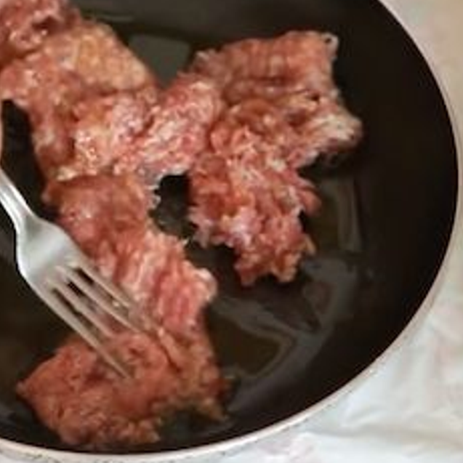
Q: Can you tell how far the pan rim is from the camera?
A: 68.3 centimetres
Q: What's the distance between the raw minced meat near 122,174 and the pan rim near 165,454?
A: 12.7 centimetres
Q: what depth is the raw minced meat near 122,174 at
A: 76.8 centimetres
